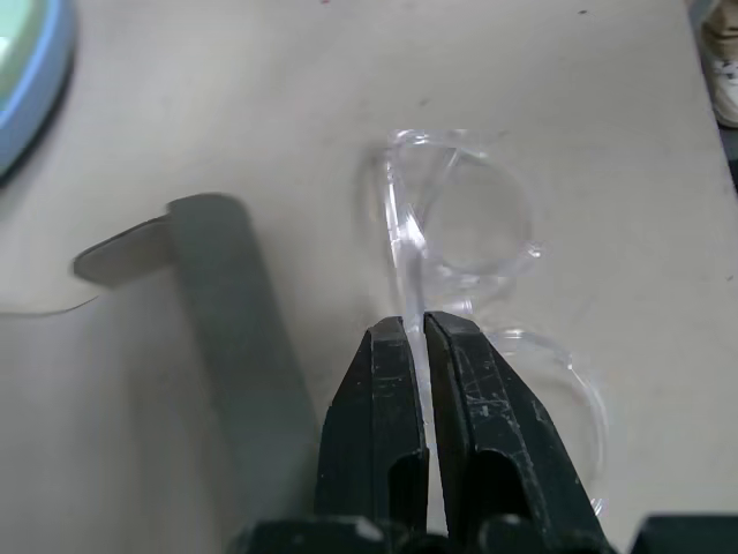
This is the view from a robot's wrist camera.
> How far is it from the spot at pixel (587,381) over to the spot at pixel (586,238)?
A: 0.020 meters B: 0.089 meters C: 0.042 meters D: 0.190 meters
C
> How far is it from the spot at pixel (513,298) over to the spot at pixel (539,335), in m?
0.012 meters.
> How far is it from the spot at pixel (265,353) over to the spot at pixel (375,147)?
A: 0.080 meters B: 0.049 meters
A
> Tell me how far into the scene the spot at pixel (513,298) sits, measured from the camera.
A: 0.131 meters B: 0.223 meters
A
